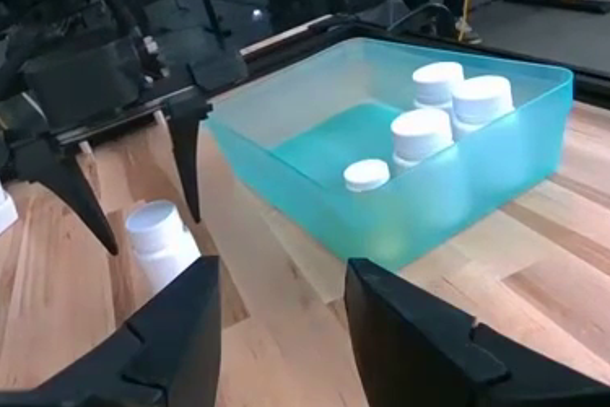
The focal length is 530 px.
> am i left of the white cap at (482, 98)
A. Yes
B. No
A. Yes
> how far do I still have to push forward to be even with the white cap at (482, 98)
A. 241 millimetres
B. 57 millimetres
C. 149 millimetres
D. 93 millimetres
A. 241 millimetres
